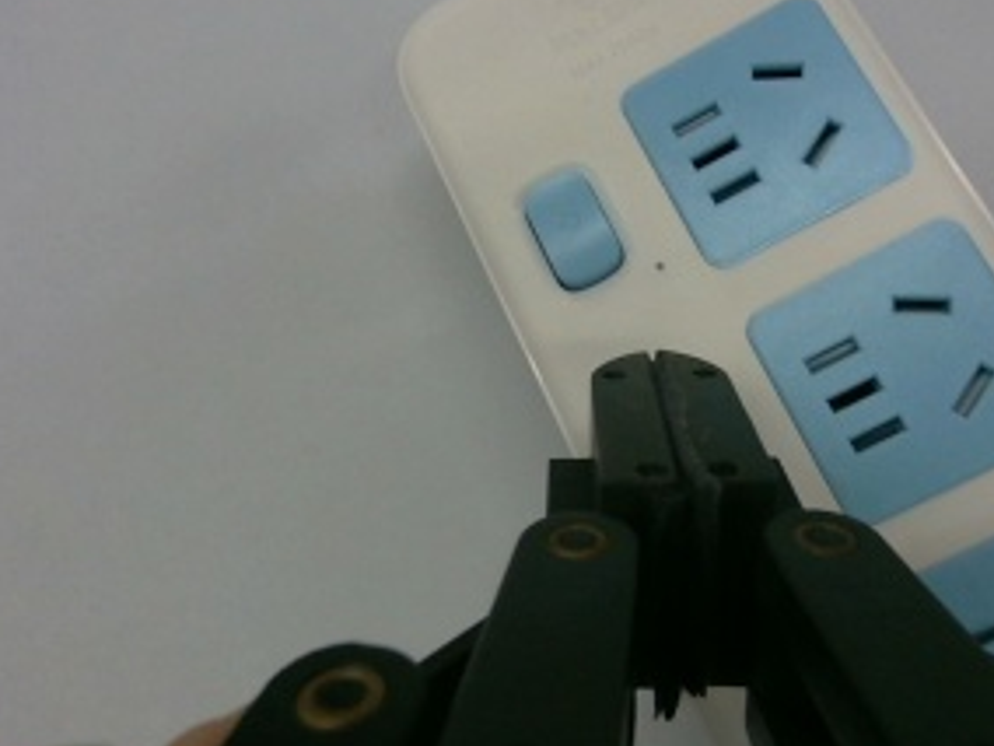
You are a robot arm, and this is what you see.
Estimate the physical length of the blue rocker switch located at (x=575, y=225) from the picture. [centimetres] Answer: Around 1.9 cm
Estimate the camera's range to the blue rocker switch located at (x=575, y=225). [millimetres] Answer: Around 118 mm
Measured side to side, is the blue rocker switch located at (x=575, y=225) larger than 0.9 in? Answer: No
